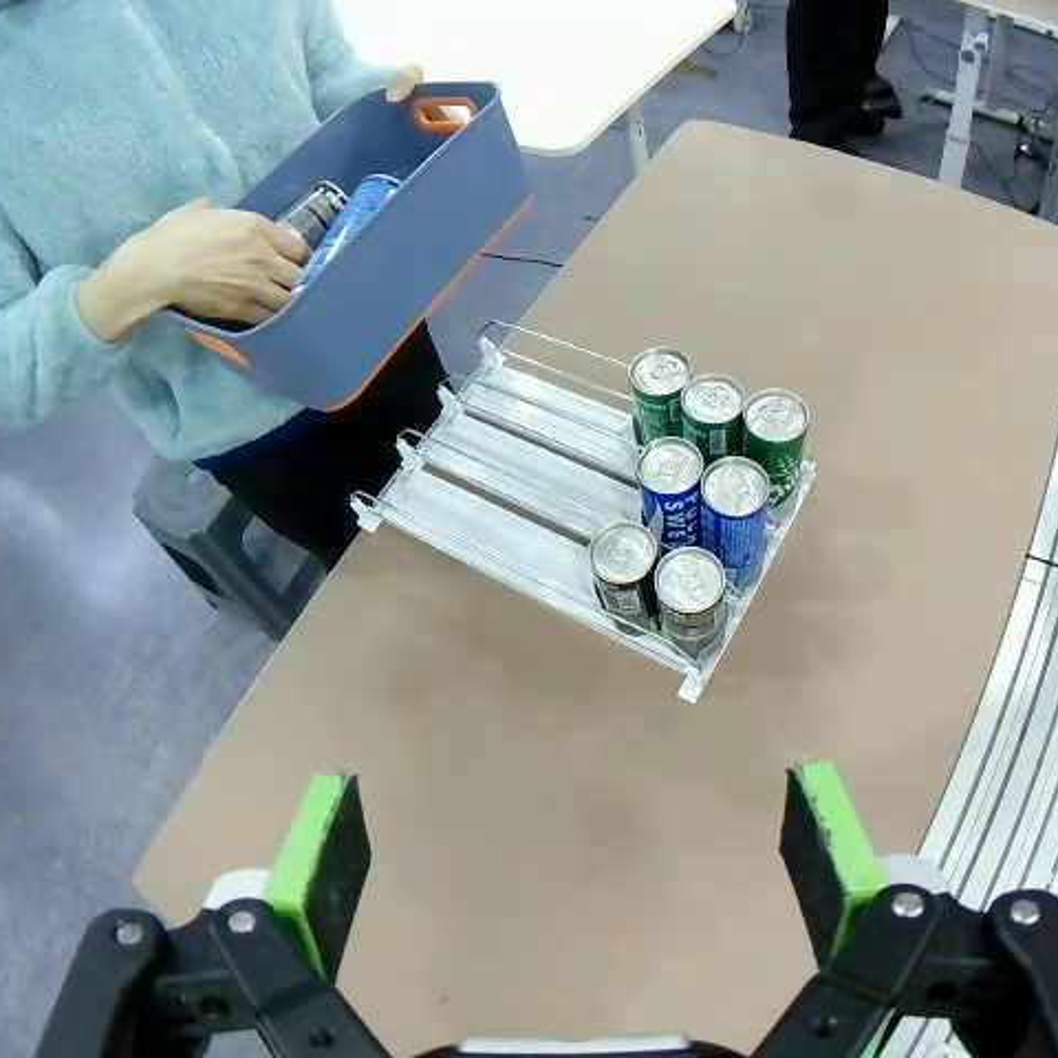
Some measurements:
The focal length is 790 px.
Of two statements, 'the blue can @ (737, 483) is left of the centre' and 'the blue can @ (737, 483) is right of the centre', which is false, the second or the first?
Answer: the first
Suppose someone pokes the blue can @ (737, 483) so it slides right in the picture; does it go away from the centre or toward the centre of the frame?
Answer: away from the centre
